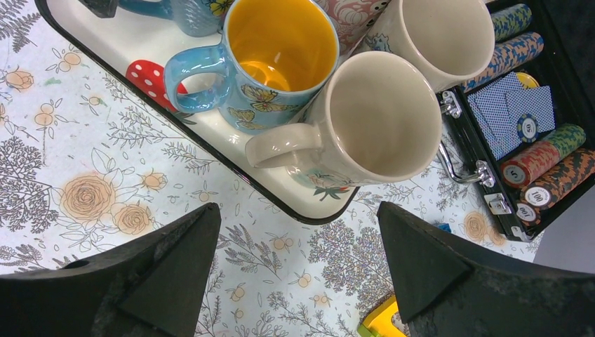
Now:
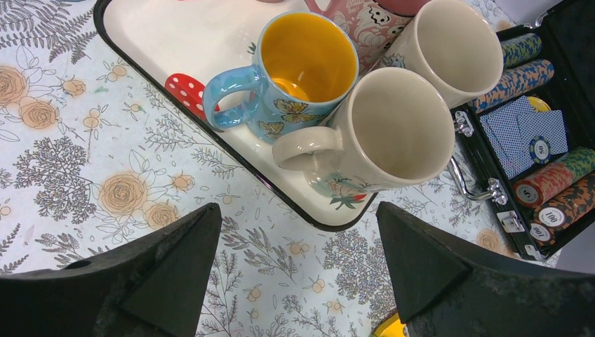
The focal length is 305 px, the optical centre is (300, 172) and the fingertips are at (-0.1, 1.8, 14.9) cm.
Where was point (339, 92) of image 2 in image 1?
[320, 76]
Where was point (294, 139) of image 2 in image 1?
[268, 139]
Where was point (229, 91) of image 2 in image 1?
[192, 72]
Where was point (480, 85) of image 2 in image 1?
[470, 67]
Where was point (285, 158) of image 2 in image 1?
[261, 160]
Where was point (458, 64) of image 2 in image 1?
[446, 44]
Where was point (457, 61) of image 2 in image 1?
[445, 41]
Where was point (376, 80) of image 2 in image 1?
[357, 66]
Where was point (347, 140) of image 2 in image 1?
[326, 137]
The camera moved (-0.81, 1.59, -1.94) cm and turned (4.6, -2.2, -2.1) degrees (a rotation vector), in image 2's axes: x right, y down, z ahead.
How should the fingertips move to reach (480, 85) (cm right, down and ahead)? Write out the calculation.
Same point in image 1: (470, 67)
Lens distortion: small
With the camera's turn undone = (470, 67) rotated by (-4.6, 2.2, 2.1) degrees = (485, 98)
Disparity in y = 98 - 85 = 13 px
Pixels from centre = 98 - 172 = -74 px
Depth = (focal length * move down - pixels from centre * move ahead) / disparity = (305 * 1.59 - (-74) * (-1.94)) / 13 = (484.95 - 143.56) / 13 = 341.39 / 13 = 26.3 cm
Right of the camera: about 15.8 cm
Down from the camera: about -7.6 cm
From the fingertips = (right, down, depth) - fingertips = (15.8, -7.6, 26.3) - (-0.1, 1.8, 14.9) = (15.9, -9.4, 11.4) cm
Between the fingers? no
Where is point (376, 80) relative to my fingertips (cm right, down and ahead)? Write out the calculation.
Same point in image 1: (357, 66)
Lens distortion: small
With the camera's turn undone = (357, 66) rotated by (-4.6, 2.2, 2.1) degrees = (371, 94)
Disparity in y = 94 - 80 = 14 px
Pixels from centre = 94 - 172 = -78 px
Depth = (focal length * move down - pixels from centre * move ahead) / disparity = (305 * 1.59 - (-78) * (-1.94)) / 14 = (484.95 - 151.32) / 14 = 333.63 / 14 = 23.8 cm
Right of the camera = (x - centre x) * depth / focal length = (376 - 300) * 23.8 / 305 = 5.9 cm
Down from the camera = (y - centre y) * depth / focal length = (80 - 172) * 23.8 / 305 = -7.2 cm
From the fingertips = (right, down, depth) - fingertips = (5.9, -7.2, 23.8) - (-0.1, 1.8, 14.9) = (6.0, -9.0, 8.9) cm
Between the fingers? no
